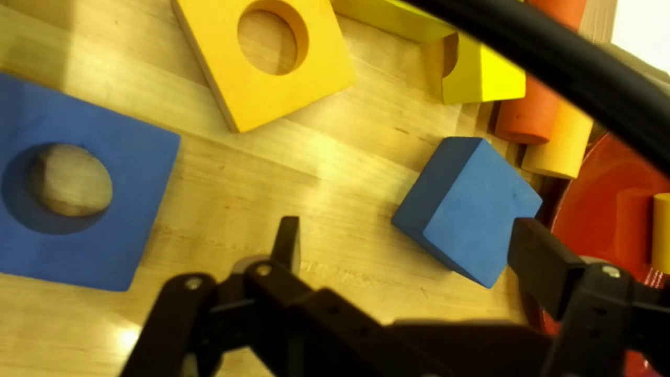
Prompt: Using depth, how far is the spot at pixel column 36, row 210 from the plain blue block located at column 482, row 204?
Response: ~24.9 centimetres

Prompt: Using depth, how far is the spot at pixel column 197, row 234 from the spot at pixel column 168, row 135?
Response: ~6.9 centimetres

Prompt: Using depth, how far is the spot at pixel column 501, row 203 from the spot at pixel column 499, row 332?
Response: ~18.8 centimetres

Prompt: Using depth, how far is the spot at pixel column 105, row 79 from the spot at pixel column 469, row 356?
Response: ~20.3 centimetres

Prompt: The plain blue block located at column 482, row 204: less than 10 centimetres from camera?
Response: no

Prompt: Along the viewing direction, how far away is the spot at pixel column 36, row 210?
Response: ~17.7 centimetres

